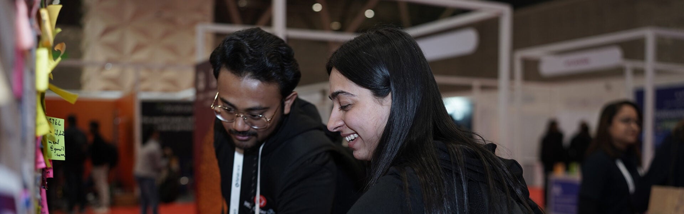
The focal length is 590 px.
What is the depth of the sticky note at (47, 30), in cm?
79.5
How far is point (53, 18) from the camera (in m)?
0.89
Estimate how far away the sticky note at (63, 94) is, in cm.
93.8
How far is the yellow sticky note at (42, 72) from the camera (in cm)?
75.6
